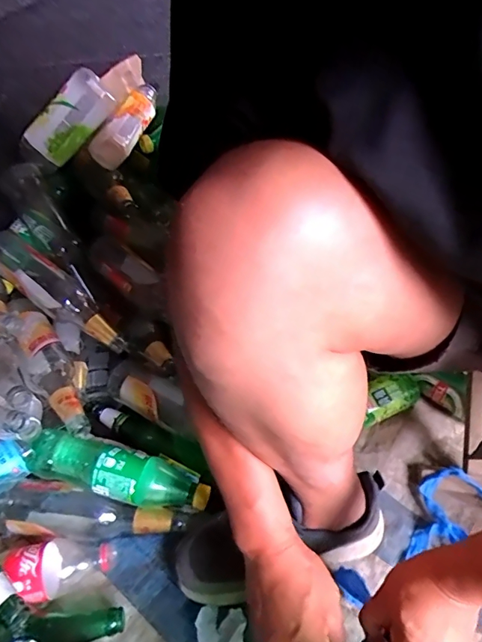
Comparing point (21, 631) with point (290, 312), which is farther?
point (21, 631)

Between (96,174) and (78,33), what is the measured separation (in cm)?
24.8

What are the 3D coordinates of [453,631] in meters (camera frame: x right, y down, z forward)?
(0.183, 0.267, 0.374)

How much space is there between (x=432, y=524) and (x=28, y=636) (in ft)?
1.655

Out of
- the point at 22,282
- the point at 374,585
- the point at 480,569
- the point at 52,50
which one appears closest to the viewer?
the point at 480,569

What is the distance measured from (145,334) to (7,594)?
15.04 inches

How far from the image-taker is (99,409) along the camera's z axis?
0.696 meters

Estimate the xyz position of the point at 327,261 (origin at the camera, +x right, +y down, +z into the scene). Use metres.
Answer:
(0.043, -0.030, 0.217)

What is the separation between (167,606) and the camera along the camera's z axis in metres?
0.523

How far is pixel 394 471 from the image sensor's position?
65.6 cm

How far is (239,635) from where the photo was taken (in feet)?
1.623

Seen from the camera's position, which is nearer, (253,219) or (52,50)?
(253,219)

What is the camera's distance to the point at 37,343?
62.2cm

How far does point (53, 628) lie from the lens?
0.478m

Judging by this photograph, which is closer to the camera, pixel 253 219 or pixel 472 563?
pixel 253 219

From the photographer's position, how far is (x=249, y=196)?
0.208 m

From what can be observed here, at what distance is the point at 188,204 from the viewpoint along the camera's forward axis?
225mm

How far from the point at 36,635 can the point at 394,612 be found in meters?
0.374

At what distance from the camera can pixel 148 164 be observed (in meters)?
0.757

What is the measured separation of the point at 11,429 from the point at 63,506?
0.140 m

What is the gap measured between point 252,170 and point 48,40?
752mm

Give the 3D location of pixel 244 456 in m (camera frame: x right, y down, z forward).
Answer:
(0.003, 0.130, 0.418)

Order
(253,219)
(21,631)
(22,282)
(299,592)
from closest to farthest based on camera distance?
(253,219), (299,592), (21,631), (22,282)
